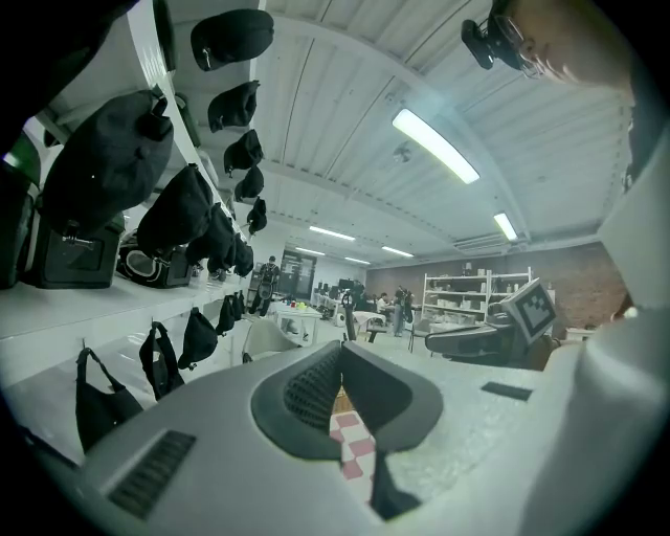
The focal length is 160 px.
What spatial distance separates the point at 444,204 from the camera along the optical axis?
8.087ft

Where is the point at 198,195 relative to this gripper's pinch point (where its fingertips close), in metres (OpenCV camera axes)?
(-0.321, -0.210, 0.162)

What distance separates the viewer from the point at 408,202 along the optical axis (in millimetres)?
2676

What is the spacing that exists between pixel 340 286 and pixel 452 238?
3.352m

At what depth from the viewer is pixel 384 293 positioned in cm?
438.7

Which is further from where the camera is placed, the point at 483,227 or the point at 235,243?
the point at 483,227

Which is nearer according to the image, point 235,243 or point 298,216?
point 235,243

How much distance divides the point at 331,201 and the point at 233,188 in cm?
242.8

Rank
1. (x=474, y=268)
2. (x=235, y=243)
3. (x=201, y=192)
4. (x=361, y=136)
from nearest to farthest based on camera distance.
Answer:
(x=201, y=192) < (x=235, y=243) < (x=361, y=136) < (x=474, y=268)

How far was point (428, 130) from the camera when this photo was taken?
0.973 metres

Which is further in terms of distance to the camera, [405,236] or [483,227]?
[405,236]

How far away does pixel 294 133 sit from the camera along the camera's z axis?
158.0 cm

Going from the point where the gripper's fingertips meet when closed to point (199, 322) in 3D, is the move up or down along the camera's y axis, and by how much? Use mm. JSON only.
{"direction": "down", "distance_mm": 164}

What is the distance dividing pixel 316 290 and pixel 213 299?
3794 millimetres

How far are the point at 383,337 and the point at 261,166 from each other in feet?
13.985

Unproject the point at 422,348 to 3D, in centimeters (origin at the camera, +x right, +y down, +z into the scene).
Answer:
(186.2, 183.4, 297.4)

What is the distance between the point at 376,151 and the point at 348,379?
2.264 meters

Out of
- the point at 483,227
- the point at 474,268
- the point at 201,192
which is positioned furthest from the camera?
the point at 474,268

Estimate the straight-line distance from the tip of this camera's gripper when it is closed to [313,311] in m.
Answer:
2.272

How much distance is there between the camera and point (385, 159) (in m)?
1.823

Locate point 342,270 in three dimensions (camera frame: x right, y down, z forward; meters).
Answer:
(0.170, 0.185, 4.594)

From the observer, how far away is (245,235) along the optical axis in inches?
55.49

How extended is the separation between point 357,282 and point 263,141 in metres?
3.849

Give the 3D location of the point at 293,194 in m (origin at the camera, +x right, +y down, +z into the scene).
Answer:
(-0.863, -1.399, 2.941)

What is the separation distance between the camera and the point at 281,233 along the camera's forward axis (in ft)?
14.373

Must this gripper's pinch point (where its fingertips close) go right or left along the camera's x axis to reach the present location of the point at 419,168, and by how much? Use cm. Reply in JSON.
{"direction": "right", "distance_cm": 111.3}

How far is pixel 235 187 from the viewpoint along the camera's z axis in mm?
747
